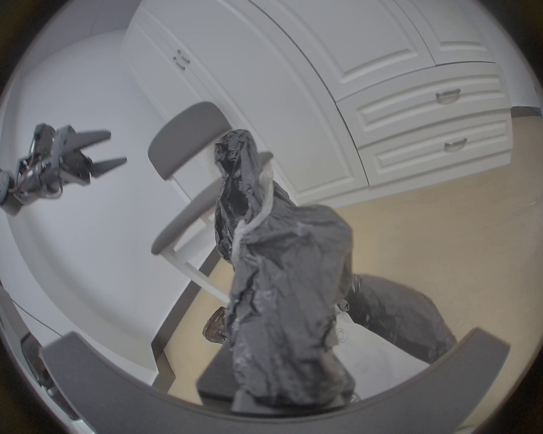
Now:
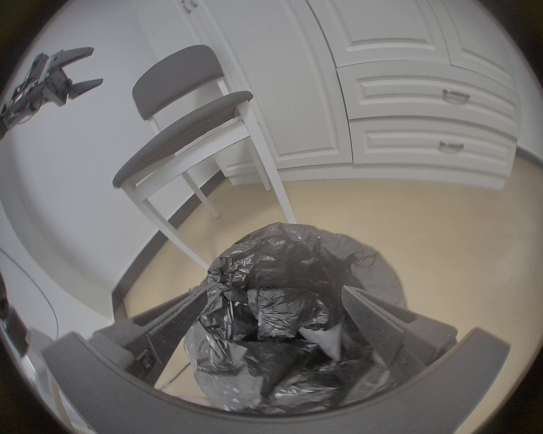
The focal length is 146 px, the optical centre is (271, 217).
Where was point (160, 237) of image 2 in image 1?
[193, 287]
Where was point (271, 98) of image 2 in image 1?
[280, 142]
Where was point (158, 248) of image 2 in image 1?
[192, 297]
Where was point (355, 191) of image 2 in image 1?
[377, 212]
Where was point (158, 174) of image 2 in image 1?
[196, 239]
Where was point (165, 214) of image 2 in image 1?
[196, 264]
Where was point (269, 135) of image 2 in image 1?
[285, 176]
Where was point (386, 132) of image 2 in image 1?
[394, 150]
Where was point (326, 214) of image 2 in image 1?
[355, 242]
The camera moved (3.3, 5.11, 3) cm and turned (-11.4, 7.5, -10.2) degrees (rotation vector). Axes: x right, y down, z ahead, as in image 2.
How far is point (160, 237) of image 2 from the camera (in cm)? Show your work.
Same point in image 1: (193, 287)
Lens distortion: too large to triangulate
Estimated depth ≈ 82.3 cm
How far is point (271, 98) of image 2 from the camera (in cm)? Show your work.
Same point in image 1: (280, 142)
Lens distortion: too large to triangulate
Estimated depth ≈ 48.8 cm
